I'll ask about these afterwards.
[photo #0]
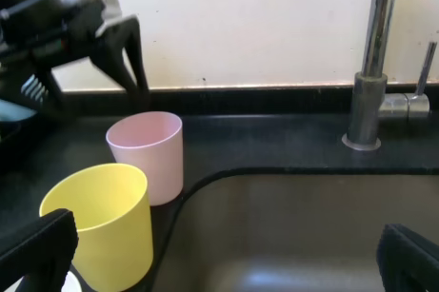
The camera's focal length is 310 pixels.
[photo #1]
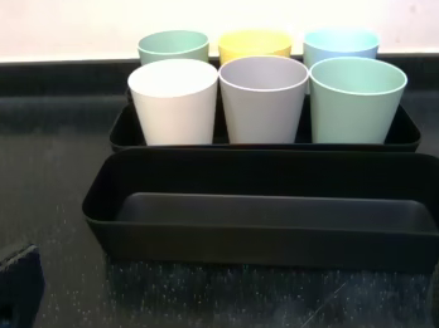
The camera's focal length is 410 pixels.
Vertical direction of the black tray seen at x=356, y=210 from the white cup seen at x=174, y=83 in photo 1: down
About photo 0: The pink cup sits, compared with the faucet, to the left in the photo.
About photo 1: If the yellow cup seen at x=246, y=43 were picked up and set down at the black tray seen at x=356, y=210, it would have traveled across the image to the right.
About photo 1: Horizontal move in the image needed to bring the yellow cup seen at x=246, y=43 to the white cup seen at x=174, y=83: left.
